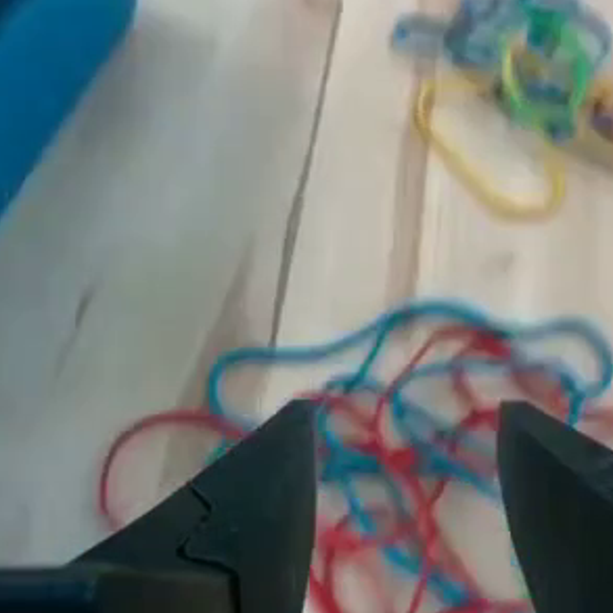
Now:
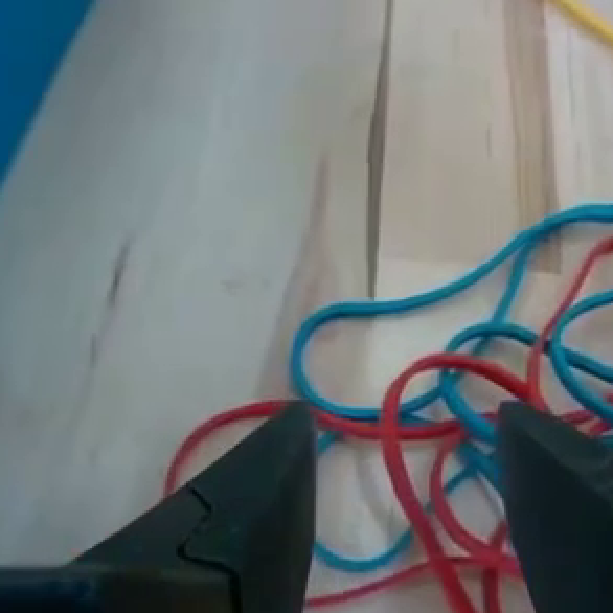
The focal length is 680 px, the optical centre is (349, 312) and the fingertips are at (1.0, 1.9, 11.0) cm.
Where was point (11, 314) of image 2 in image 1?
out of view
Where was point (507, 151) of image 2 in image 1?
[386, 248]
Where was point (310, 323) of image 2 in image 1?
[226, 358]
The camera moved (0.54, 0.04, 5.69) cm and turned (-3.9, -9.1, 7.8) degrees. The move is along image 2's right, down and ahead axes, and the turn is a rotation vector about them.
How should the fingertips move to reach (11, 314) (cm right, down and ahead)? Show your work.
In image 1: out of view, so can't triangulate
Estimated depth: about 14.2 cm
Right of the camera = (x - centre x) * depth / focal length = (11 - 349) * 14.2 / 680 = -7.1 cm
Down from the camera = (y - centre y) * depth / focal length = (314 - 312) * 14.2 / 680 = 0.0 cm
From the fingertips = (right, down, depth) - fingertips = (-7.1, 0.0, 14.2) - (1.0, 1.9, 11.0) = (-8.1, -1.9, 3.2) cm
Between the fingers? no
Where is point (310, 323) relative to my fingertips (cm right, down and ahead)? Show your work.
In image 1: (226, 358)
Lens distortion: small
Without the rotation = (226, 358) rotated by (3.9, 9.1, -7.8) degrees = (339, 320)
Shift in x = 339 - 310 = 29 px
Pixels from centre = 339 - 349 = -10 px
Depth = (focal length * move right - pixels from centre * move ahead) / shift = (680 * 0.54 - (-10) * 5.69) / 29 = (367.2 - (-56.9)) / 29 = 424.1 / 29 = 14.6 cm
Right of the camera = (x - centre x) * depth / focal length = (310 - 349) * 14.6 / 680 = -0.8 cm
Down from the camera = (y - centre y) * depth / focal length = (323 - 312) * 14.6 / 680 = 0.2 cm
From the fingertips = (right, down, depth) - fingertips = (-0.8, 0.2, 14.6) - (1.0, 1.9, 11.0) = (-1.8, -1.7, 3.6) cm
Between the fingers? no
